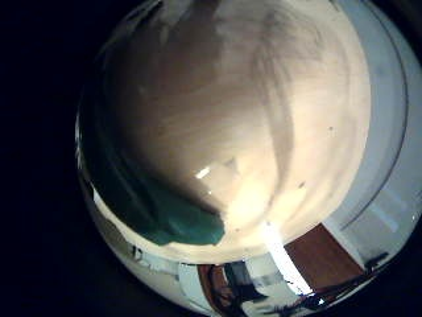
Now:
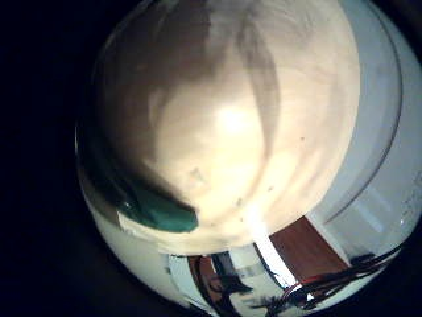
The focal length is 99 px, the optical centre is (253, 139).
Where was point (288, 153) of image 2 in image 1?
[318, 145]
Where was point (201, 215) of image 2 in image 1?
[227, 220]
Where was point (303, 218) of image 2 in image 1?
[321, 226]
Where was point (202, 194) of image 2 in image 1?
[232, 193]
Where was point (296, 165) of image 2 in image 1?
[324, 159]
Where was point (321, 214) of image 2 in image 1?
[339, 220]
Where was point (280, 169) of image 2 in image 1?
[311, 163]
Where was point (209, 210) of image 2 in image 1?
[236, 214]
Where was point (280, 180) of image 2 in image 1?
[310, 175]
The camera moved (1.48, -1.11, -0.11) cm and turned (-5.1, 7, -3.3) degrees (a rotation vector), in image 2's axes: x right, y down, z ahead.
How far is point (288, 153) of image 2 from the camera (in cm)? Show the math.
Match in image 1: (318, 145)
Lens distortion: too large to triangulate
Depth ≈ 7.8 cm
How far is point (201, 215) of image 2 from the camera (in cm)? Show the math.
Match in image 1: (227, 220)
Lens distortion: too large to triangulate
Depth ≈ 7.3 cm
